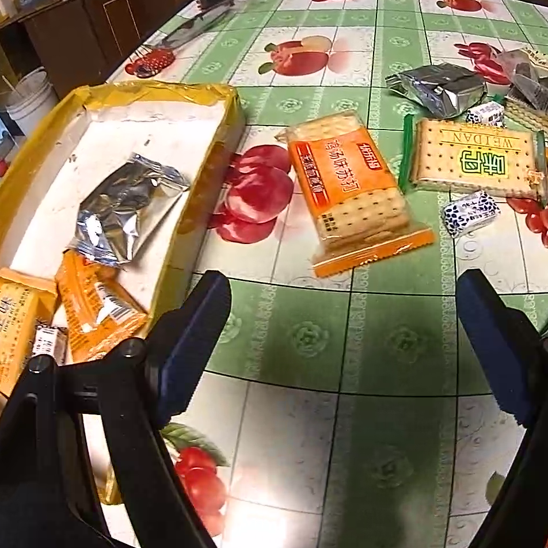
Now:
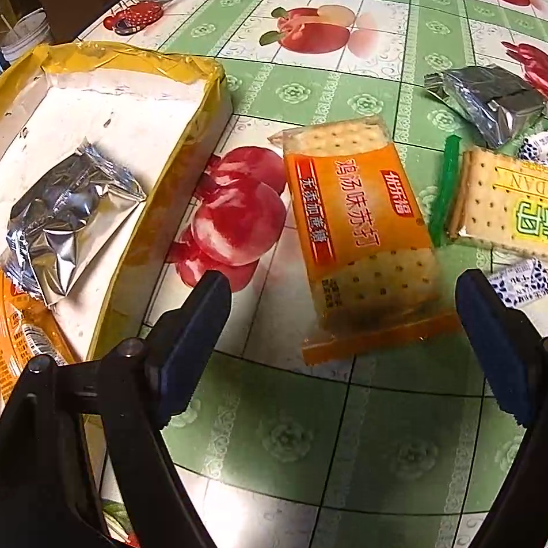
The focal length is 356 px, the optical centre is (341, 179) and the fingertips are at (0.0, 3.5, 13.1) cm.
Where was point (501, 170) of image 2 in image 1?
[444, 131]
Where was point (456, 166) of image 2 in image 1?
[412, 134]
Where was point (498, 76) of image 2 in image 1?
[446, 69]
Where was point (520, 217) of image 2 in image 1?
[463, 161]
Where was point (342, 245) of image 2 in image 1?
[333, 192]
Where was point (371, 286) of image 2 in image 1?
[356, 216]
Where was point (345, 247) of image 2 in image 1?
[335, 193]
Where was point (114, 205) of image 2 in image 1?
[165, 193]
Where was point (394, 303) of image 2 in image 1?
[374, 225]
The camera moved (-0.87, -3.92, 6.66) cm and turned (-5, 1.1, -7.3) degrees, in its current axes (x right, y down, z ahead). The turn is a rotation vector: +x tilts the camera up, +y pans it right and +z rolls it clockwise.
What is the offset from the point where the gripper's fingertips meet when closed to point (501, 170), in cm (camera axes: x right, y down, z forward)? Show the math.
Same point in image 1: (444, 131)
Lens distortion: large, but it mostly cancels out here
Corrected for the turn = (444, 131) rotated by (5, -1.1, 7.3) degrees = (445, 113)
Disparity in y = 113 - 170 = -57 px
Pixels from centre = 113 - 179 = -66 px
Depth = (focal length * move down - pixels from centre * move ahead) / disparity = (356 * (-3.92) - (-66) * 6.66) / (-57) = (-1395.52 - (-439.56)) / (-57) = -955.96 / (-57) = 16.8 cm
Right of the camera ≈ 8.1 cm
Down from the camera ≈ -0.5 cm
From the fingertips = (right, down, depth) - fingertips = (8.1, -0.5, 16.8) - (0.0, 3.5, 13.1) = (8.1, -4.0, 3.7) cm
Would the fingertips close on that exact spot? no
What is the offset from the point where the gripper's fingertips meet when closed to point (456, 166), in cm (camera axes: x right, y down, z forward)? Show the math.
Same point in image 1: (412, 134)
Lens distortion: small
Corrected for the turn = (412, 134) rotated by (5, -1.1, 7.3) degrees = (413, 111)
Disparity in y = 111 - 166 = -55 px
Pixels from centre = 111 - 179 = -68 px
Depth = (focal length * move down - pixels from centre * move ahead) / disparity = (356 * (-3.92) - (-68) * 6.66) / (-55) = (-1395.52 - (-452.88)) / (-55) = -942.64 / (-55) = 17.1 cm
Right of the camera ≈ 5.7 cm
Down from the camera ≈ -0.7 cm
From the fingertips = (right, down, depth) - fingertips = (5.7, -0.7, 17.1) - (0.0, 3.5, 13.1) = (5.7, -4.2, 4.0) cm
Would the fingertips close on that exact spot? no
